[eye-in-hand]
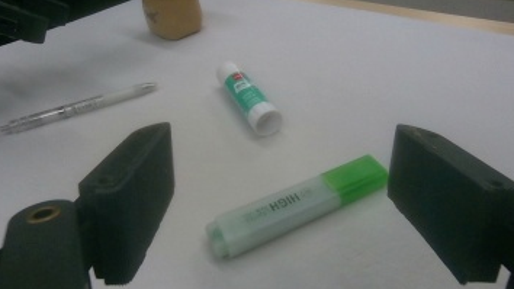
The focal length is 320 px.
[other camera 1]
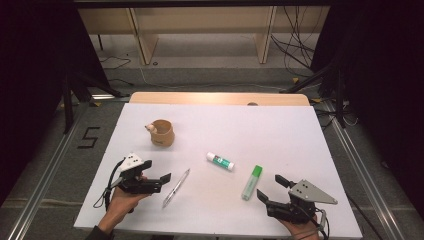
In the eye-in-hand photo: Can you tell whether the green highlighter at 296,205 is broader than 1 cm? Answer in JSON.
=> {"value": true}
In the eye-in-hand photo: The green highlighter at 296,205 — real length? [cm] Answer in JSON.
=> {"value_cm": 12.1}
